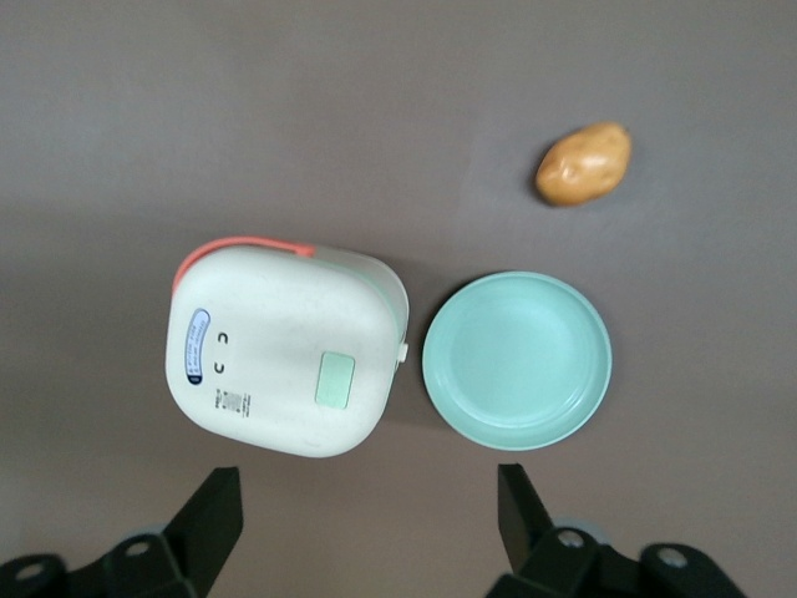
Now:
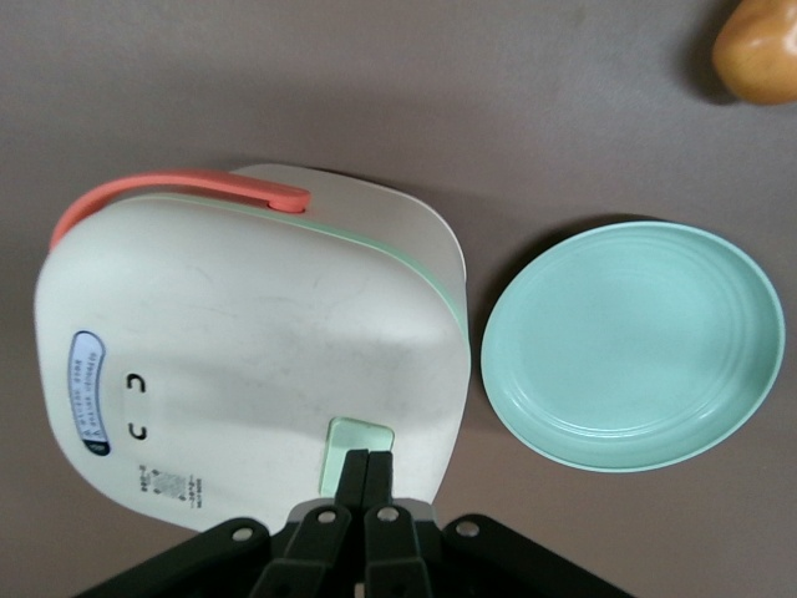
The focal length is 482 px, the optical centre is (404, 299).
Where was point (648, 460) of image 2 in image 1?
[541, 439]
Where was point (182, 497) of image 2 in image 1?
[238, 410]
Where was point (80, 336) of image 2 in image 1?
[198, 312]
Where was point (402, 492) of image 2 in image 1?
[360, 400]
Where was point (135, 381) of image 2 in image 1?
[222, 337]
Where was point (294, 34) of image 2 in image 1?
[308, 169]
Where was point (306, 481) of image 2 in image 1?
[308, 393]
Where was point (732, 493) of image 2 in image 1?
[609, 471]
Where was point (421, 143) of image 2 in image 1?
[382, 230]
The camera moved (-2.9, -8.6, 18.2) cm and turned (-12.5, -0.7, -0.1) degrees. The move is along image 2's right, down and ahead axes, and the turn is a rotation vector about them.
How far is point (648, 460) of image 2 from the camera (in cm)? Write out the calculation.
Same point in image 1: (541, 439)
Lens distortion: small
Without the rotation = (541, 439) rotated by (12.5, 0.7, 0.1) degrees = (542, 331)
Parallax in y = 331 - 460 = -129 px
Pixels from centre = 331 - 299 = 32 px
Depth = (focal length * move down - pixels from centre * move ahead) / parallax = (482 * (-8.6) - 32 * 18.2) / (-129) = (-4145.2 - 582.4) / (-129) = -4727.6 / (-129) = 36.6 cm
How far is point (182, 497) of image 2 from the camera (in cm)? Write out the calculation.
Same point in image 1: (238, 410)
Lens distortion: small
Without the rotation = (238, 410) rotated by (12.5, 0.7, 0.1) degrees = (249, 302)
Parallax in y = 302 - 497 = -195 px
Pixels from centre = 302 - 299 = 3 px
Depth = (focal length * move down - pixels from centre * move ahead) / parallax = (482 * (-8.6) - 3 * 18.2) / (-195) = (-4145.2 - 54.6) / (-195) = -4199.8 / (-195) = 21.5 cm
